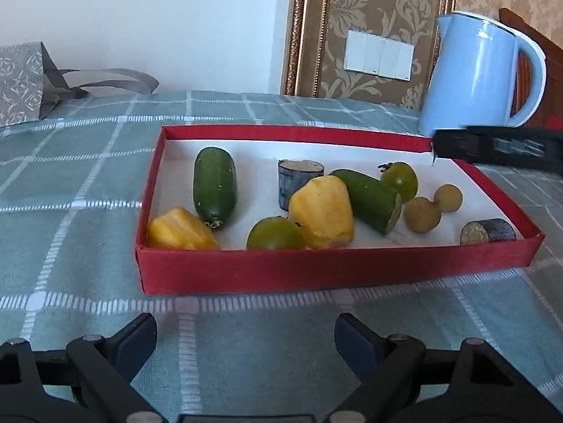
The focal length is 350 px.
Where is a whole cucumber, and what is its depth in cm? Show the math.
Location: (215, 187)
Edges: (192, 188), (237, 188)
Apparent size = 237 - 192 = 45 px
Physical size ~ 3.2 cm
Distance = focal length * physical size / apparent size = 350 * 3.2 / 45 = 24.9 cm
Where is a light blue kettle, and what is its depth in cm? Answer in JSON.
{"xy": [478, 75], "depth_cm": 41.0}
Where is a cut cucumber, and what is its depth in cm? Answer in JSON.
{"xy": [371, 198], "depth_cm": 24.9}
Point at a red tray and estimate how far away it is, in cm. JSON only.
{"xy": [334, 268], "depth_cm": 18.9}
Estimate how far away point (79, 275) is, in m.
0.195
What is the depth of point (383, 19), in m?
0.613
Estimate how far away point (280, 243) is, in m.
0.189
